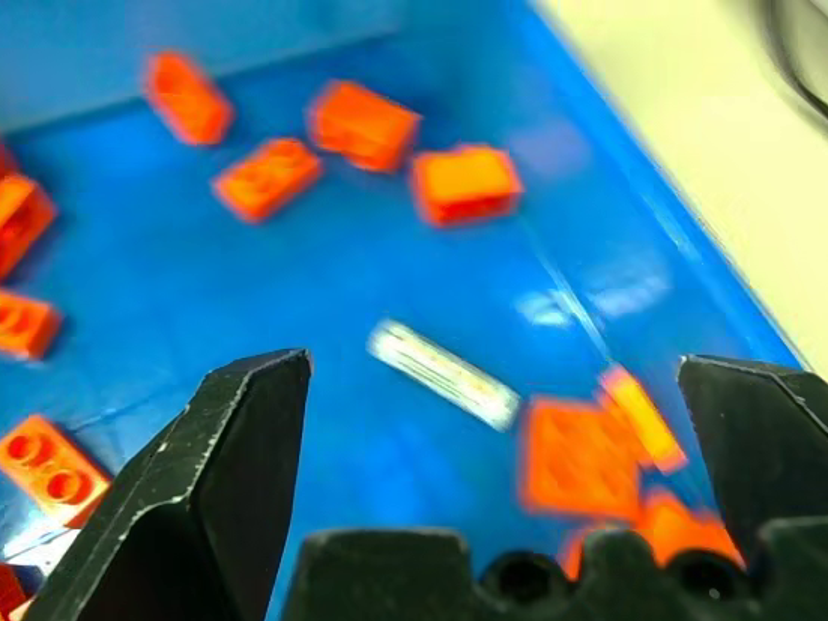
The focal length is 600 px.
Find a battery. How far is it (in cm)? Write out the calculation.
Position in the image: (442, 373)
Edge pixels: (373, 331), (515, 416)
Apparent span = √((515 − 373)² + (416 − 331)²) = 165 px
Real span ≈ 5.4 cm
Distance from the camera = focal length × real span ÷ apparent span = 600 × 5.4 ÷ 165 = 19.6 cm
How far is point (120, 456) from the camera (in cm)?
17.0
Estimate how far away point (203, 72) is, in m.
0.212
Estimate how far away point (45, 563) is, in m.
0.155
